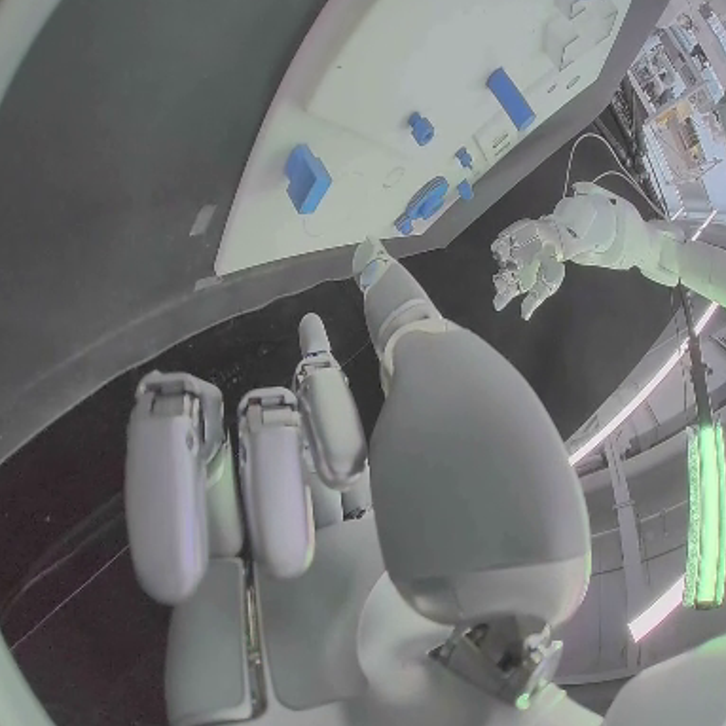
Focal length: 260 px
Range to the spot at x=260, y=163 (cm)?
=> 11.3 cm.
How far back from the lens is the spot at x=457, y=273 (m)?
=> 0.981 m.
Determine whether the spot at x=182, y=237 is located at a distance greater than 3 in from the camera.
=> Yes.
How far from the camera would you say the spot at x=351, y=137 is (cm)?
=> 13.5 cm.
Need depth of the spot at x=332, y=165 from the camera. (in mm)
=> 150 mm.
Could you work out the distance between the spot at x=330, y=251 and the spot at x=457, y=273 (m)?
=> 0.834 m.
